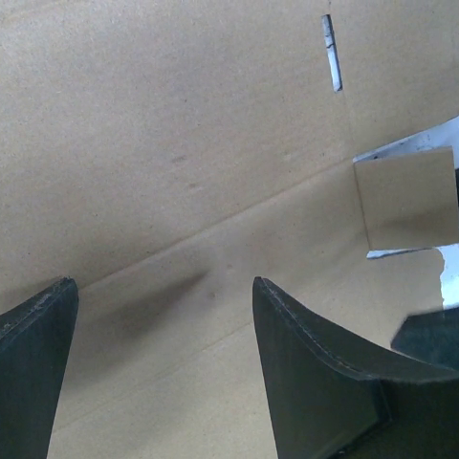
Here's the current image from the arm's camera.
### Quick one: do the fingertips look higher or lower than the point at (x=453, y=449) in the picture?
higher

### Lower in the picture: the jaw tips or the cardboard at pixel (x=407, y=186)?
the jaw tips

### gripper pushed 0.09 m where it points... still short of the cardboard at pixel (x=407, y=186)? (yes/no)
no

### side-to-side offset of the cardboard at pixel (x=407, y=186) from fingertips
right by 107 mm

